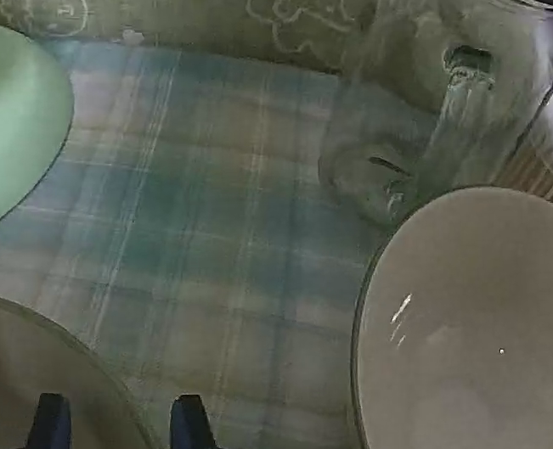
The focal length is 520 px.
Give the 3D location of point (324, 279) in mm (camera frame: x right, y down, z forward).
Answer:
(20, 22, 215)

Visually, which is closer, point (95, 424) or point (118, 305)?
point (95, 424)

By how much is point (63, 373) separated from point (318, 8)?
0.238 metres

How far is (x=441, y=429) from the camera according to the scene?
187 mm

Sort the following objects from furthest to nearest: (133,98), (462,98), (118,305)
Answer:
(133,98) > (118,305) > (462,98)

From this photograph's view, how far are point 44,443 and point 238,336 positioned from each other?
0.366 ft

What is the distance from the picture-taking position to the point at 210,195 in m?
0.230

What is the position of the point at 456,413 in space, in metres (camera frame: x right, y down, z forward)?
(0.076, 0.071, 0.192)

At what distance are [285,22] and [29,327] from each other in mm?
232

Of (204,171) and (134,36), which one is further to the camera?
(134,36)

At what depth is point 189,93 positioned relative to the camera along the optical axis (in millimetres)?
267

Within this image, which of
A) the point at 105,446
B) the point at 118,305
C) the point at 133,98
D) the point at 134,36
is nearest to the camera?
the point at 105,446

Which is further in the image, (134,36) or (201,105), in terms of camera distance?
(134,36)

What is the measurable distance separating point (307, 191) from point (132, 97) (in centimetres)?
10.2

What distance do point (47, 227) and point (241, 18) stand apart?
6.41 inches

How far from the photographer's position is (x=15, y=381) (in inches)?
4.54

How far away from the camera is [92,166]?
229 mm

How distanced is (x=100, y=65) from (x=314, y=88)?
0.389ft

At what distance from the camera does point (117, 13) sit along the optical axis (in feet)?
0.920

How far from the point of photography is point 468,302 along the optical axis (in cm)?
16.6

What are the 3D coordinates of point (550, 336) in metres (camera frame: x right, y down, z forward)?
(0.102, 0.036, 0.169)

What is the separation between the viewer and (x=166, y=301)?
19.6 cm

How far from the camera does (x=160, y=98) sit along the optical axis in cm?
26.1
